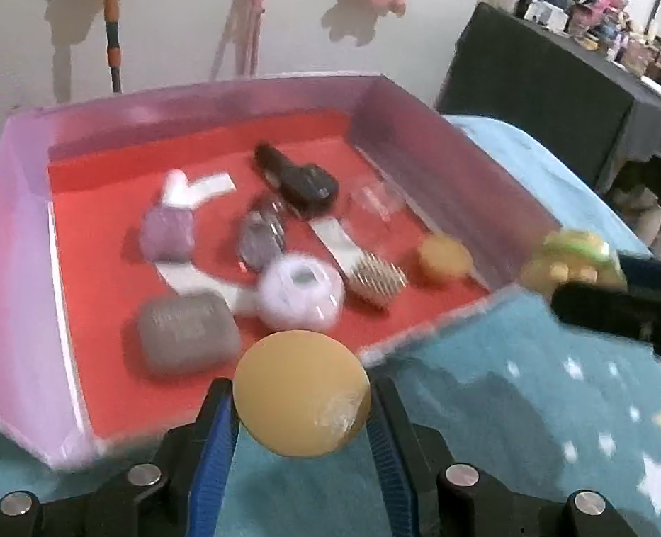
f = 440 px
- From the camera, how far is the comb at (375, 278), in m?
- Approx. 0.253 metres.
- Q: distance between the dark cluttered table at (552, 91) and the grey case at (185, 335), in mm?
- Approx. 1267 millimetres.
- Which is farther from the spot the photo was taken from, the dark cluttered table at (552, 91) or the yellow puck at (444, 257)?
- The dark cluttered table.
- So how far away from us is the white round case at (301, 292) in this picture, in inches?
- Approx. 8.9 inches.
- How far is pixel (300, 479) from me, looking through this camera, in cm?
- Approx. 18.4 centimetres.
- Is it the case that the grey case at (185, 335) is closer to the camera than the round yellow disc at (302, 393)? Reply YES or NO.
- NO.
